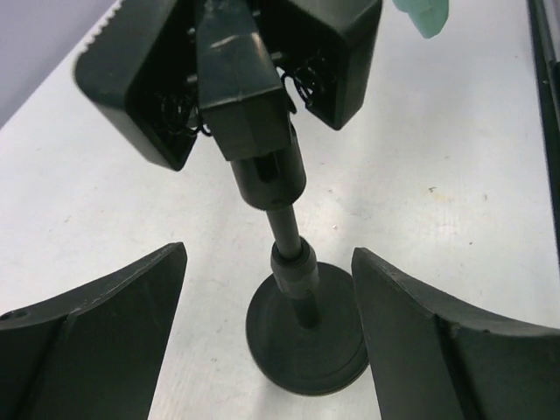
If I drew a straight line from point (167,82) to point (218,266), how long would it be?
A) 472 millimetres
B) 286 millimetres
B) 286 millimetres
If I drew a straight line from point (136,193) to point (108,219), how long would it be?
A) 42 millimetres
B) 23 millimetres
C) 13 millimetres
A) 42 millimetres
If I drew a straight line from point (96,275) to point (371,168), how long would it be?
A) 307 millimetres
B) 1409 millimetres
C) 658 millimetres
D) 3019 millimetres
A) 307 millimetres
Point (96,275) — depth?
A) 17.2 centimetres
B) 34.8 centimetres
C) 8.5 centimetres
B) 34.8 centimetres
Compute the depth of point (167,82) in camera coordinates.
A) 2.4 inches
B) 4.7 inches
A) 2.4 inches
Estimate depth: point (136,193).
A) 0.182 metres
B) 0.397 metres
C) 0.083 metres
B) 0.397 metres
